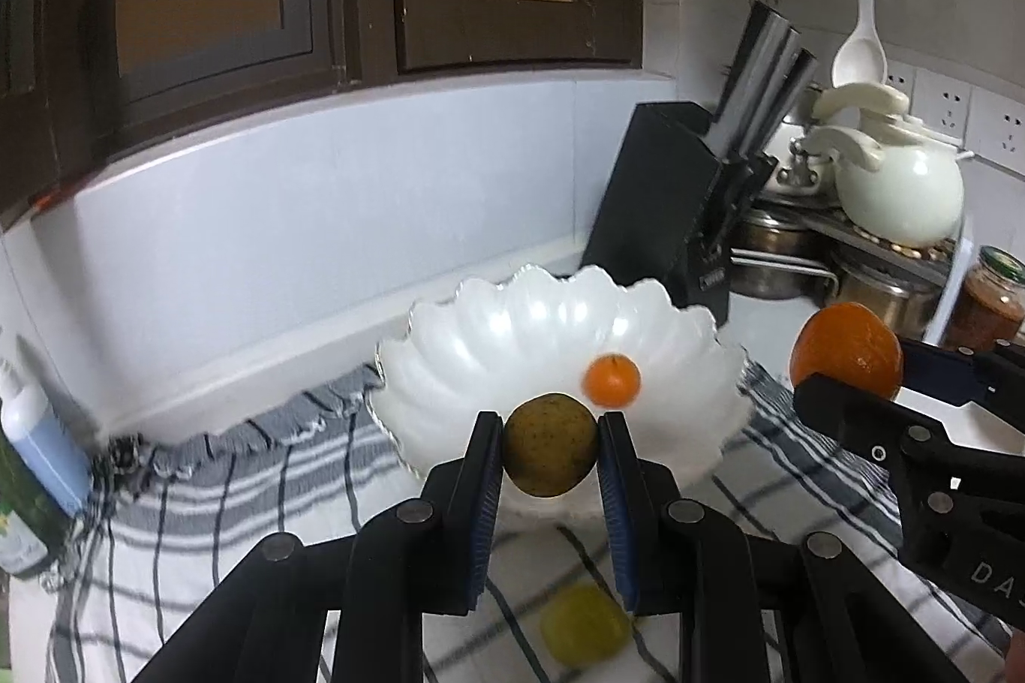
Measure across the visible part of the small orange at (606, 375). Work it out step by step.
True span ≈ 4.6 cm
Edge pixels: (593, 362), (632, 401)
Span in pixels = √((632 - 593)² + (401 - 362)²) = 55 px
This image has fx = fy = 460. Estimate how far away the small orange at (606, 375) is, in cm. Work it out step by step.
Depth = focal length · true span / span in pixels = 460 · 4.6 / 55 = 38.5 cm
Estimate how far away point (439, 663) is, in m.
0.201
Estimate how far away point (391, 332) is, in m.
0.437
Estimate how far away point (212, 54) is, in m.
0.333
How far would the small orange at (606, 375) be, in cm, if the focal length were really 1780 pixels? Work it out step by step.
Depth = focal length · true span / span in pixels = 1780 · 4.6 / 55 = 148.9 cm
